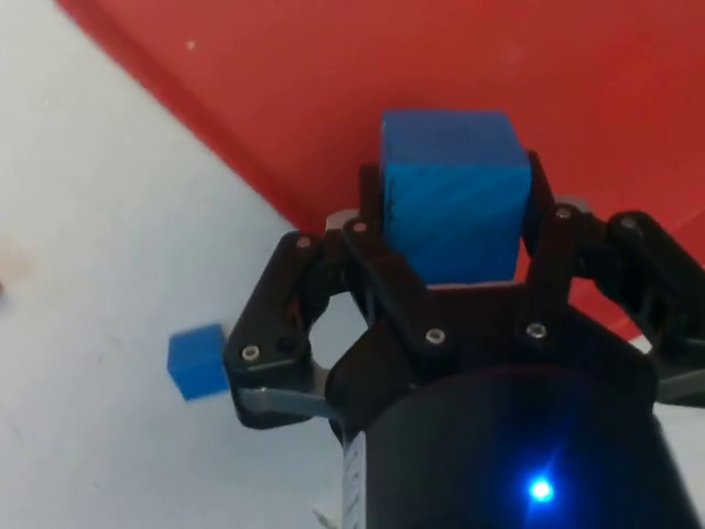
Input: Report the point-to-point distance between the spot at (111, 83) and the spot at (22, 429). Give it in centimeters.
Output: 24.2
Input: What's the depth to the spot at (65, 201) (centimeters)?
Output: 33.9
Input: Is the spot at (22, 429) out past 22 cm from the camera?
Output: Yes
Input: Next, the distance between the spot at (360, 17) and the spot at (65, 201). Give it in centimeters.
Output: 17.1
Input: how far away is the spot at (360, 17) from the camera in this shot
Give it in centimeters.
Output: 30.6
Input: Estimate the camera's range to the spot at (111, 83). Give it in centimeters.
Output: 30.8
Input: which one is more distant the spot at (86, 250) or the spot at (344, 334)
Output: spot at (344, 334)
